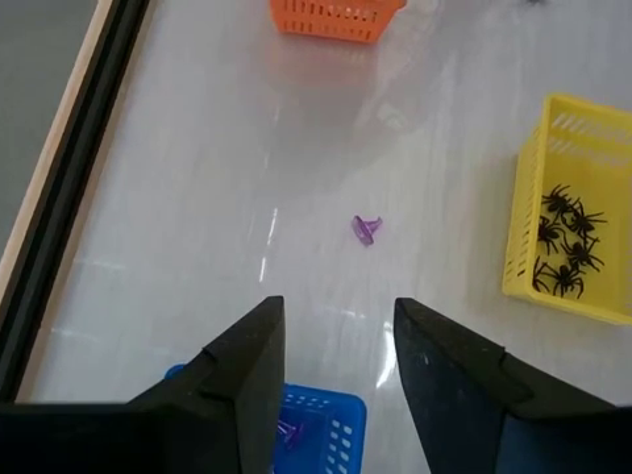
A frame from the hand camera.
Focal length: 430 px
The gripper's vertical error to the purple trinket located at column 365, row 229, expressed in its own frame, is 4.7 cm down.
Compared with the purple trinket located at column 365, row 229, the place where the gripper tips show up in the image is lower.
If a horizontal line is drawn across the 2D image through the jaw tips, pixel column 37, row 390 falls below it.
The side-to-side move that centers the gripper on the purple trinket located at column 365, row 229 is 3.6 cm to the right.
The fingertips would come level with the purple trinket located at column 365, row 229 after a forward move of 21.1 cm.
